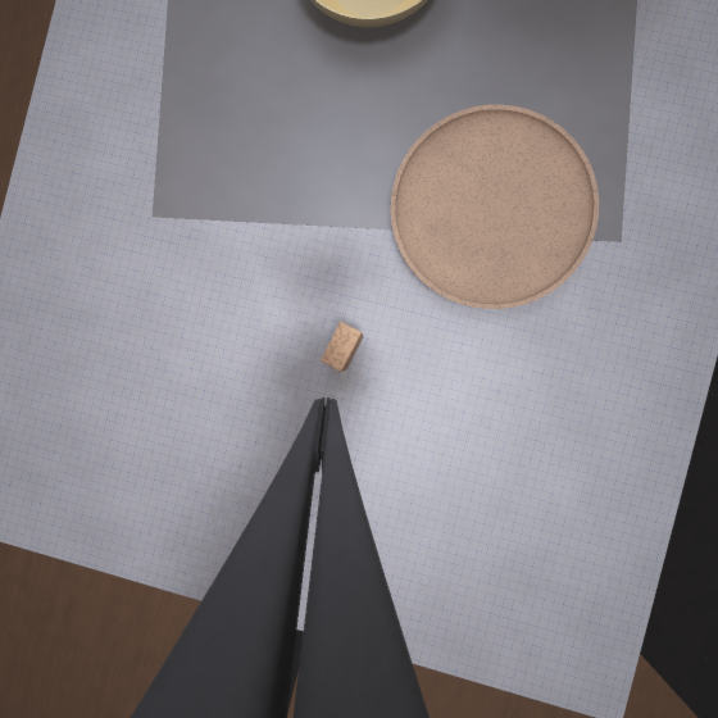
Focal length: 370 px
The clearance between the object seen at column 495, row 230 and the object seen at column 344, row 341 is 72 mm.
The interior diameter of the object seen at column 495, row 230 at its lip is 174 mm.
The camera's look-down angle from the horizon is 87°.
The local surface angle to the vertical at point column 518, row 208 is 90°.
